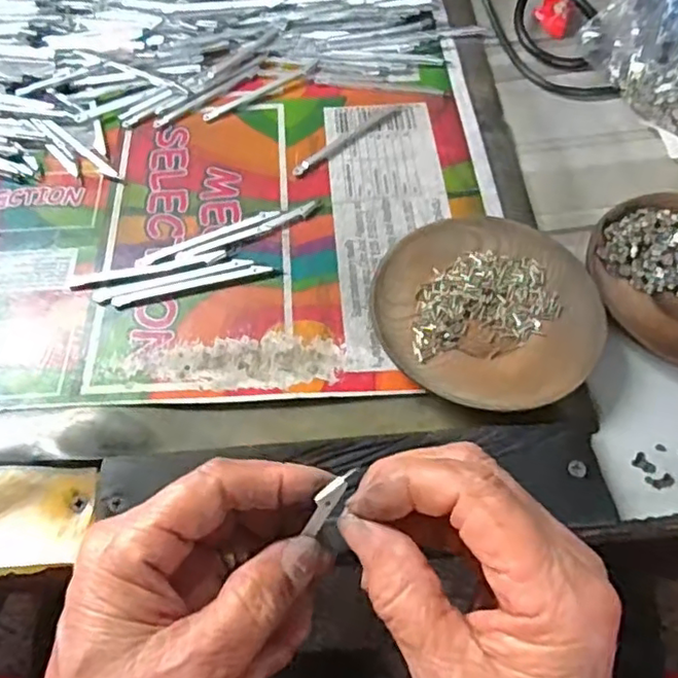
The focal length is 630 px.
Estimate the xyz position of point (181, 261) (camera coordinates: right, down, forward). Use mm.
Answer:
(-92, -45, 359)

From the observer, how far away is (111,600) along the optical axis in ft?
0.63

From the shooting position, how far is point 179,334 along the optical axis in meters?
0.34

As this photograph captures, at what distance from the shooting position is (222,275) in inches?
13.98

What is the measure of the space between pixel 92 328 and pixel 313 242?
13.5 centimetres

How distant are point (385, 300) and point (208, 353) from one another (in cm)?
9.8

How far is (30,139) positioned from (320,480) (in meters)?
0.32

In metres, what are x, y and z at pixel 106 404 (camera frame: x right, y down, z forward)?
(-0.117, 0.033, 0.312)

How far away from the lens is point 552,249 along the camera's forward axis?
356 millimetres

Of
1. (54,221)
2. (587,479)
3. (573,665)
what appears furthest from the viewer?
(54,221)

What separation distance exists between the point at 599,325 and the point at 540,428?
63mm

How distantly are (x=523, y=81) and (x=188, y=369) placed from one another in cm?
31.5

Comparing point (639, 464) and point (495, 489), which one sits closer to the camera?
point (495, 489)

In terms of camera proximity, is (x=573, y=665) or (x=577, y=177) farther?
(x=577, y=177)

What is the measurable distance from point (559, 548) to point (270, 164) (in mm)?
294

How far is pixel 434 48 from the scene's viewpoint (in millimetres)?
455

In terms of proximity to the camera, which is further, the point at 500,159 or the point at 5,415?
the point at 500,159

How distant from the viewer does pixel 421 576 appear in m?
0.20

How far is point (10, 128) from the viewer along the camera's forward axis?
15.83 inches

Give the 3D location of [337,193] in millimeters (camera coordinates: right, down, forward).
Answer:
(-1, -91, 391)

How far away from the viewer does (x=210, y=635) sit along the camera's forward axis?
0.637 ft

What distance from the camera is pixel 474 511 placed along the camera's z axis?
0.19m

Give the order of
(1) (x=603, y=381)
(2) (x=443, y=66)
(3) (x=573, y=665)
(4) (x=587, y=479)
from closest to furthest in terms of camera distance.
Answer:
(3) (x=573, y=665) < (4) (x=587, y=479) < (1) (x=603, y=381) < (2) (x=443, y=66)
